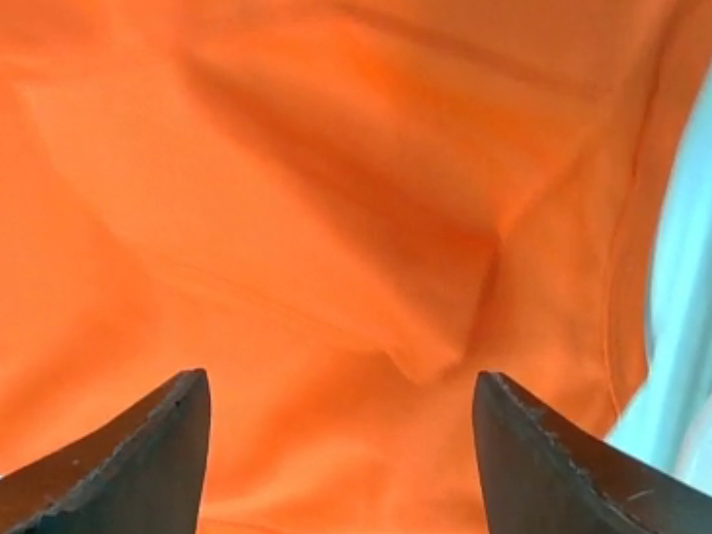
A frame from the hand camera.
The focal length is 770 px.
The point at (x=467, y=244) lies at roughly 0.265 m from the camera.
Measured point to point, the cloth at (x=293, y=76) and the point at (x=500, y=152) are 0.073 m apart.
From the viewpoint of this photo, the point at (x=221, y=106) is 0.270 m away.
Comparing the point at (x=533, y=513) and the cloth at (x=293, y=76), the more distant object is the cloth at (x=293, y=76).
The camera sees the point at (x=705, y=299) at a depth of 0.264 m.
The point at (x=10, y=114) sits 0.299 m from the camera.
